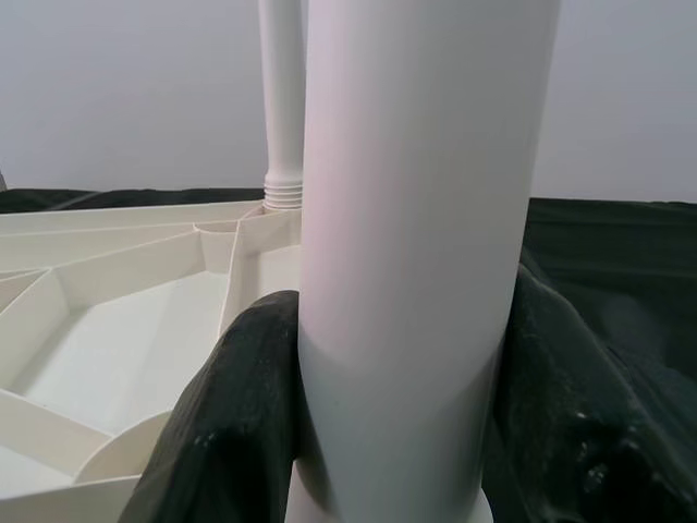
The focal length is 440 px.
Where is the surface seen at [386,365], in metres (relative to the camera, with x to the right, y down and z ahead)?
(0.005, 0.016, 0.064)

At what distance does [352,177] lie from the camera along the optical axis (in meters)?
0.062

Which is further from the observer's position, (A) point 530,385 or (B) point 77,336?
(B) point 77,336

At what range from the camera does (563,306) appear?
0.071 meters

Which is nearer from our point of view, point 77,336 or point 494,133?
point 494,133

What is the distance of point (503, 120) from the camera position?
6.0 centimetres

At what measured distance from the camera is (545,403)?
0.196 feet

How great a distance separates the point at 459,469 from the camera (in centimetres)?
7.3

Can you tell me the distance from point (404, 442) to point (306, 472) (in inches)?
0.75

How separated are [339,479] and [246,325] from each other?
0.030 m

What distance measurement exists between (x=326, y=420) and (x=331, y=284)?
0.88 inches

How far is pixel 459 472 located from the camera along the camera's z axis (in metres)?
0.074

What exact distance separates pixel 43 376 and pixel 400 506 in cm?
25.8

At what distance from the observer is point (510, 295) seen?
0.228 ft

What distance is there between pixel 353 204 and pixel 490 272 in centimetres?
2.3

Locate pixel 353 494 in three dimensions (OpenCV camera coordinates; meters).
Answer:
(0.001, 0.039, 0.072)

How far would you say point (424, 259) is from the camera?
0.202ft

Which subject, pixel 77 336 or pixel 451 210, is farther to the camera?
pixel 77 336

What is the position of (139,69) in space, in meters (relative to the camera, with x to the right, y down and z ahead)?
(-0.242, -0.216, 0.502)

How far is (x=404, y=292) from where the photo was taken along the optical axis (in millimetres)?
62
